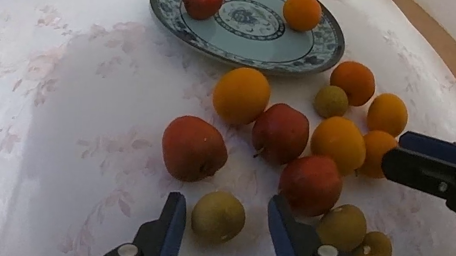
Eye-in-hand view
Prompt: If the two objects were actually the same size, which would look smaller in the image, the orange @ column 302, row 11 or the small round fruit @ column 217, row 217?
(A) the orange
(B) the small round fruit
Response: A

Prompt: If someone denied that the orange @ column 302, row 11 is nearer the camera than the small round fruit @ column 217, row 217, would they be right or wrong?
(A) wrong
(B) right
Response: B

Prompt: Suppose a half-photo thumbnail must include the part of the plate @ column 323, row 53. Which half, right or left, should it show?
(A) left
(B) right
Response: B

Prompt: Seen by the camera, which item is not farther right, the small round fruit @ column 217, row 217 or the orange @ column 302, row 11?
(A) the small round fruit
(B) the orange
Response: A

